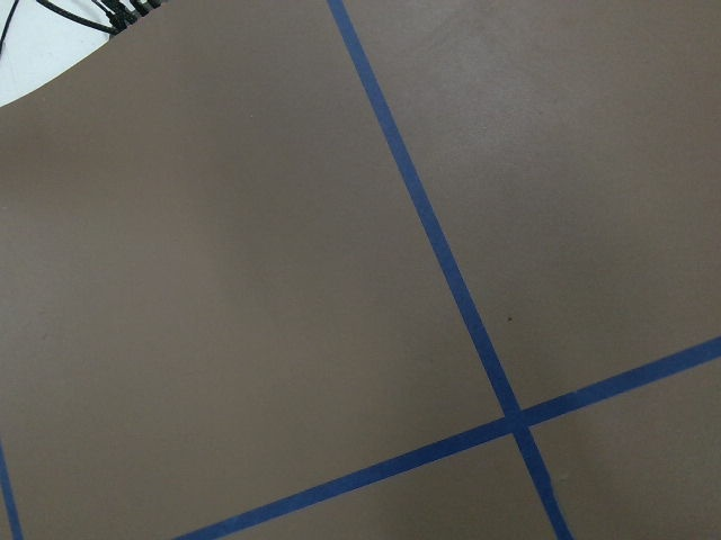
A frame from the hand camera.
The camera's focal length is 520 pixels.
Is the camera more than 6 inches away from the point at (168, 393)? (Y/N) Y
Is the camera more than 7 inches away from the point at (506, 30)? (Y/N) Y
Is the camera more than 30 inches away from the point at (193, 245)? (Y/N) N
Is the camera more than 6 inches away from the point at (312, 500)? (Y/N) Y
